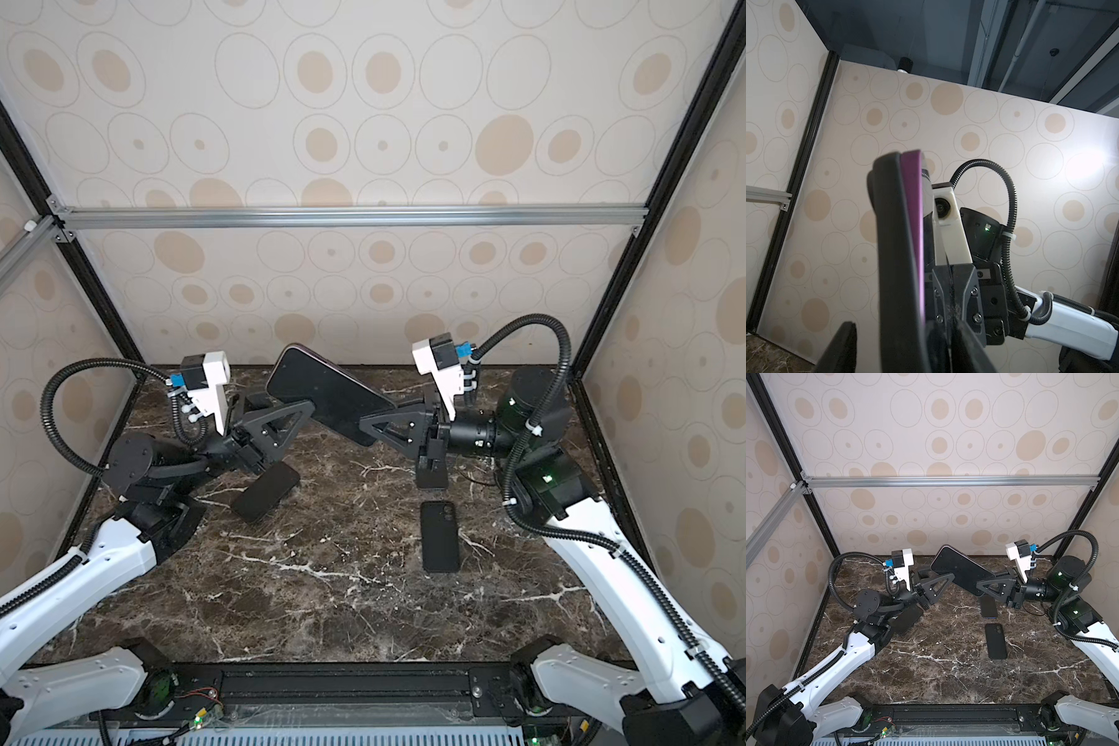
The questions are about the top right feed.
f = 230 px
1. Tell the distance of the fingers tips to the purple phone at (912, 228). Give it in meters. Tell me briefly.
From the end effector fingertips to the purple phone at (912, 228) it is 0.047m.
